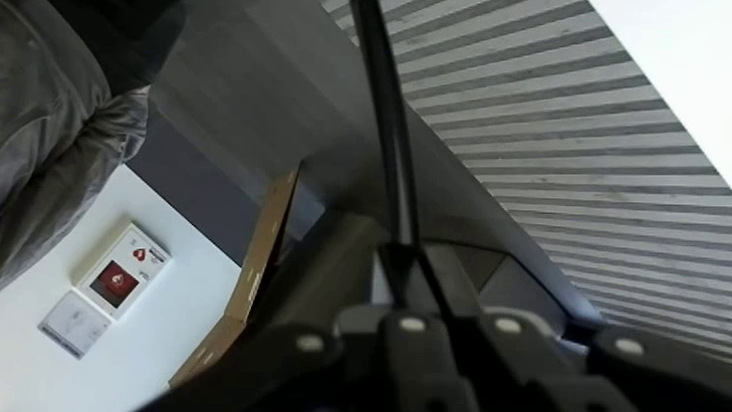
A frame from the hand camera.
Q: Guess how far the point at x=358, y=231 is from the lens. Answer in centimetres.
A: 402.2 cm.
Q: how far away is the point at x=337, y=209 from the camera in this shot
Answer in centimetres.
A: 418.1 cm.
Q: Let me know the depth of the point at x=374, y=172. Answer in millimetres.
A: 3364 mm.
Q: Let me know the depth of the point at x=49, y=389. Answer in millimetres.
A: 4637 mm.
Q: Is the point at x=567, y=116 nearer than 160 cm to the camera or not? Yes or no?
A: No.
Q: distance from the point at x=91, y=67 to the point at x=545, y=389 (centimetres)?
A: 108.1 cm.
